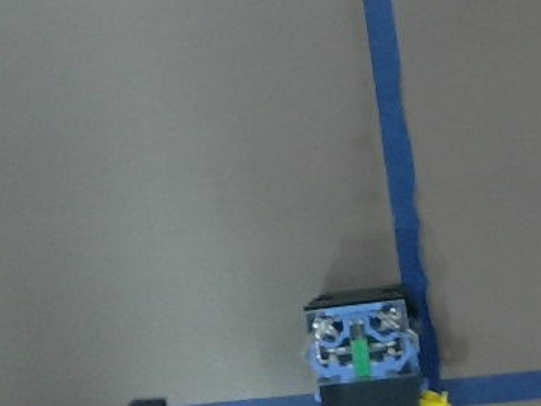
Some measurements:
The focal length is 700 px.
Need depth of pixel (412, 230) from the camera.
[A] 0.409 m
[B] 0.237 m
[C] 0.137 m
[B]
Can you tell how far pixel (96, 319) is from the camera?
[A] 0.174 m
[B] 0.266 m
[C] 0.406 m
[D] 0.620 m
[B]
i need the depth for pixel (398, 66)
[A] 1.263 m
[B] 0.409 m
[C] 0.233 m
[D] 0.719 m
[C]
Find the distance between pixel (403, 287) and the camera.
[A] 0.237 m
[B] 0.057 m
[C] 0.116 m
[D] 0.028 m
[A]
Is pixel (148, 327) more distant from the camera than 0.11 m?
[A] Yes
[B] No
[A]
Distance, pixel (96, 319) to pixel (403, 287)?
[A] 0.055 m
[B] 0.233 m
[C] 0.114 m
[C]
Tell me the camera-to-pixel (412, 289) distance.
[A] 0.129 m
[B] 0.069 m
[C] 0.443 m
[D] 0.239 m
[D]
